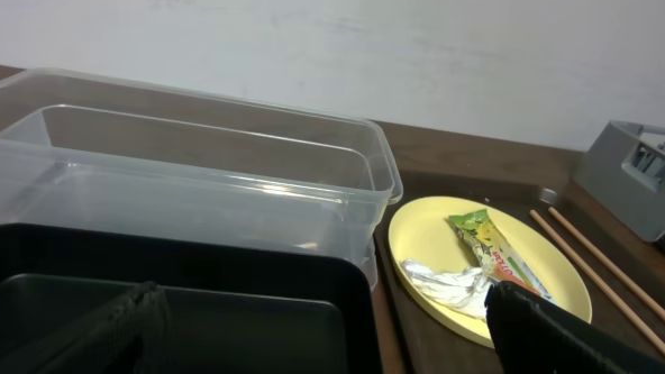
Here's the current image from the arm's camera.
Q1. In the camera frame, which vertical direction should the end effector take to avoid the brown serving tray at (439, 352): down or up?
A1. up

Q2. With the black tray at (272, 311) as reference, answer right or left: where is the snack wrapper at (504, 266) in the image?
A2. right

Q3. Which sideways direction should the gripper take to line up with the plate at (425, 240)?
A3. right

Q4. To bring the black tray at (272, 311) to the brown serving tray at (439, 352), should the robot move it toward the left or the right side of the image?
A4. right

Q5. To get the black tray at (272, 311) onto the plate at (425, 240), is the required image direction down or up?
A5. up

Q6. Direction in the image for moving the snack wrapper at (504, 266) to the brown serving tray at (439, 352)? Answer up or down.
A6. down

